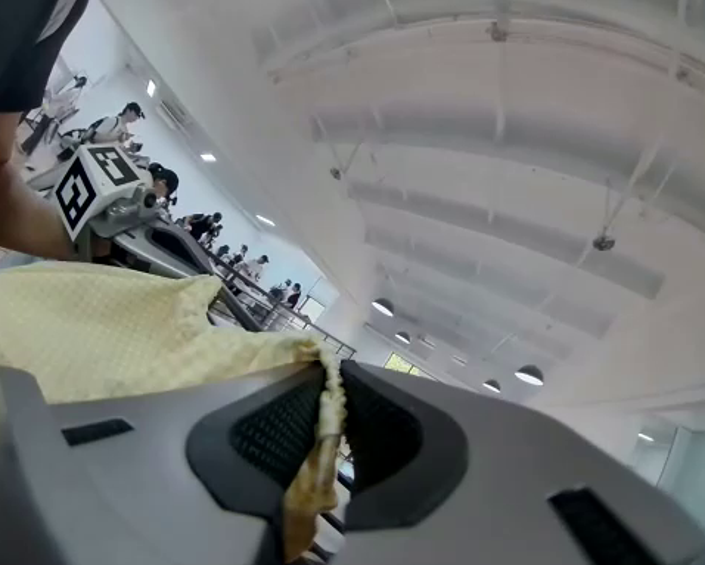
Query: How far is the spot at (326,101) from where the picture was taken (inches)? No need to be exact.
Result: 97 in
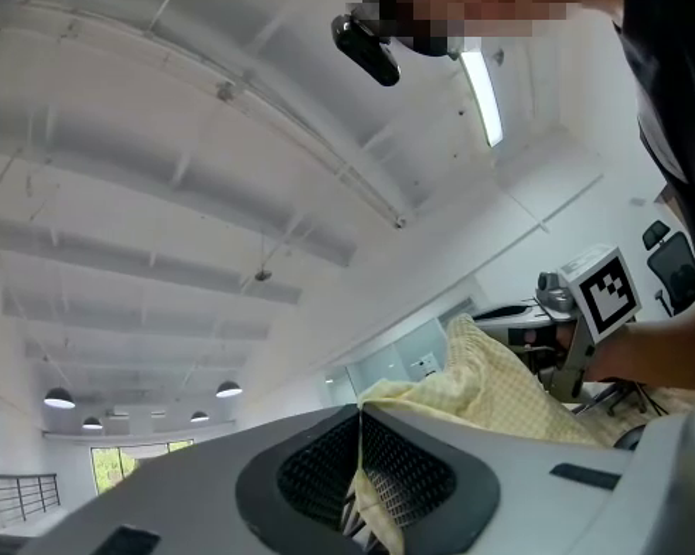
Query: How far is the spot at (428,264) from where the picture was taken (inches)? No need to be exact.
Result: 120 in
